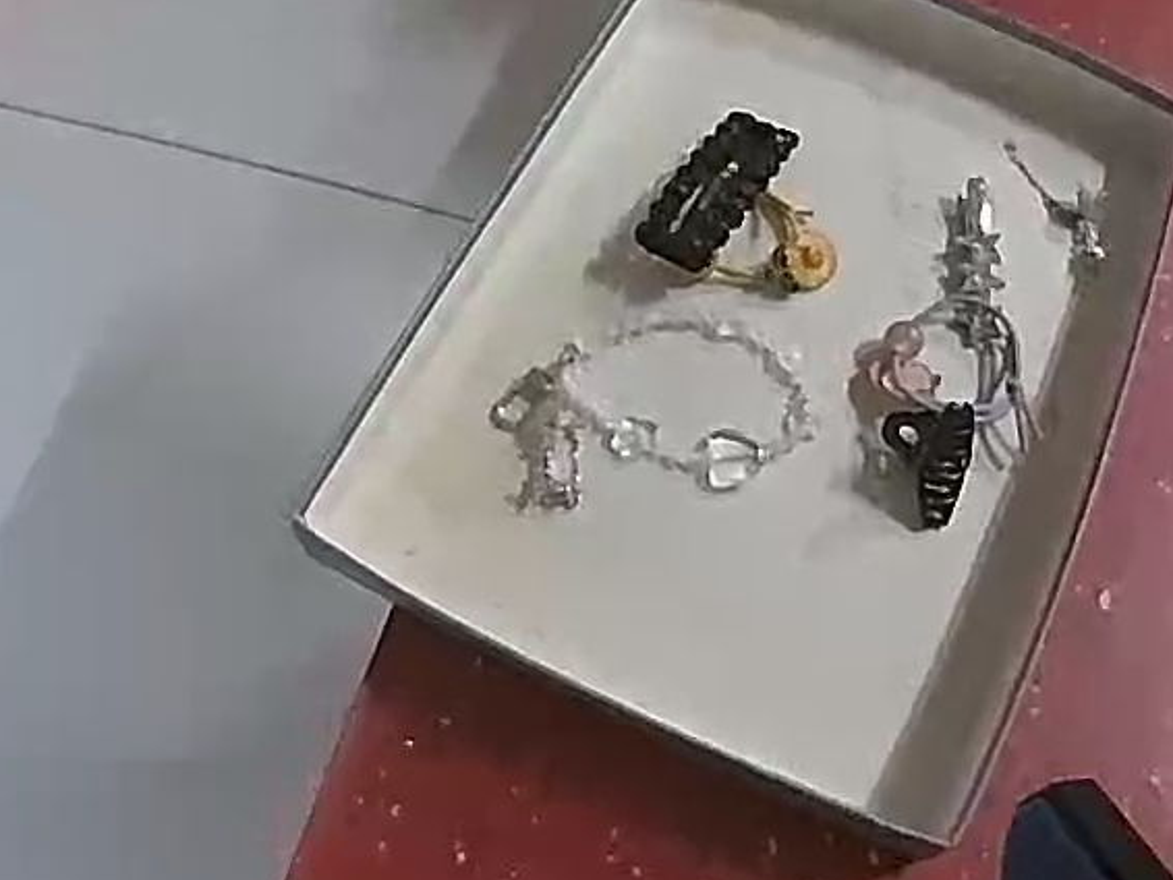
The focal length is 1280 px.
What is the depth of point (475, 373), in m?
0.42
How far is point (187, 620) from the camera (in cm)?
96.8
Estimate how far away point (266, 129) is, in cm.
117.3
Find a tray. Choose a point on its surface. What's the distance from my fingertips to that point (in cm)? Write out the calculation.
Where the fingertips would meet: pixel (457, 748), depth ≈ 13.1 cm
Tray: pixel (844, 651), depth ≈ 36.7 cm
Ahead = object depth - fingertip depth = 36.7 - 13.1 = 23.6 cm
Right of the fingertips ≈ 11.6 cm
Down from the fingertips ≈ 3.6 cm
Distance = √(ahead² + right² + down²) = √(23.6² + 11.6² + 3.6²) = 26.5 cm
